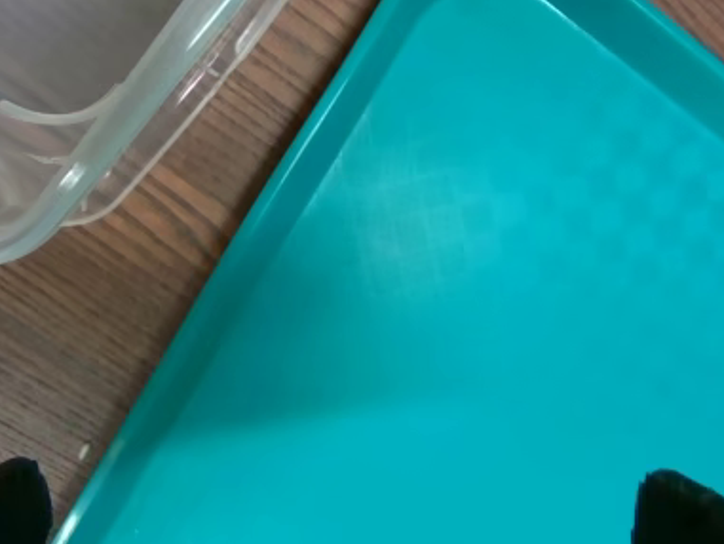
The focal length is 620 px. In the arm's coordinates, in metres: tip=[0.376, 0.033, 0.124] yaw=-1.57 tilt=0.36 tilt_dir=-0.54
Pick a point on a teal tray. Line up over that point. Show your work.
Teal tray: pixel (567, 284)
Going straight down, the gripper lands at: (273, 318)
Gap right in the picture ≈ 0.113 m
Gap up in the picture ≈ 0.010 m
Picture right, in the arm's axes = (cos(yaw), sin(yaw)) = (cos(-1.57), sin(-1.57)) = (0.001, -1.000)
Picture up, in the arm's axes = (-sin(yaw), cos(yaw)) = (1.000, 0.001)
Move = gap right * picture right + gap up * picture up = 0.113 * (0.001, -1.000) + 0.010 * (1.000, 0.001) = (0.010, -0.113) m
Goal = tip + move = (0.376, 0.033) + (0.010, -0.113) = (0.386, -0.080) m
Length of the move = sqrt(0.010^2 + (-0.113)^2) = 0.113 m
Already lined up (within 0.02 m)? 0.113 >= 0.02, so no
